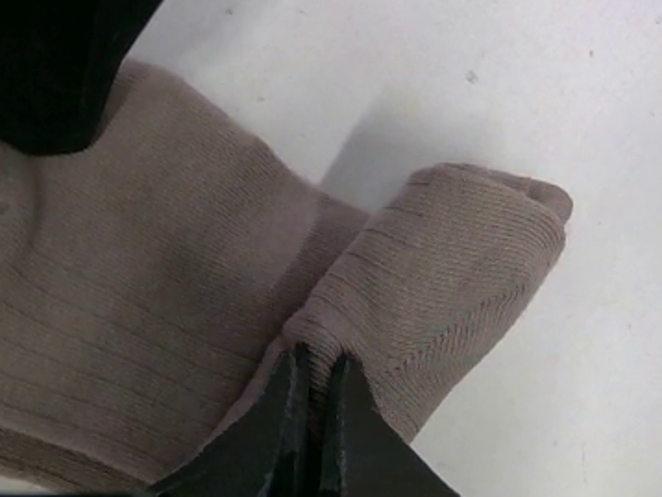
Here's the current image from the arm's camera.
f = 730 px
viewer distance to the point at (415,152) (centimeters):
19.0
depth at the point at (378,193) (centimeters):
18.5
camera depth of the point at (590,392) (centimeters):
20.7
